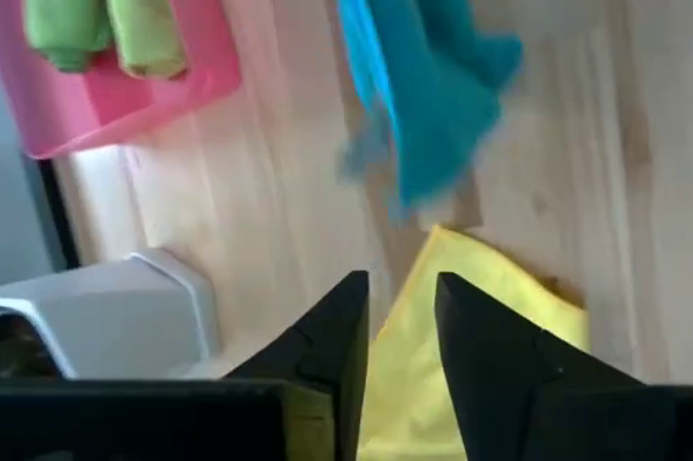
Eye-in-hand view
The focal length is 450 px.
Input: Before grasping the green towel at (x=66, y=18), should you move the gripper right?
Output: no
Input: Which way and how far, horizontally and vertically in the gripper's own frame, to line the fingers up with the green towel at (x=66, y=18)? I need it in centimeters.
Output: The sideways and vertical offset from the gripper's axis to the green towel at (x=66, y=18) is 24.9 centimeters left and 8.3 centimeters up.
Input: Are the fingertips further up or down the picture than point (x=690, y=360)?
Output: The fingertips are further up in the picture.
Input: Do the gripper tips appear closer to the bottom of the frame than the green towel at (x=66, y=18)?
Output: Yes.
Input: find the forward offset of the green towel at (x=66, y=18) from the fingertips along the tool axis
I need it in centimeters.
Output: The fingertips would come level with the green towel at (x=66, y=18) after a forward move of 28.3 centimeters.
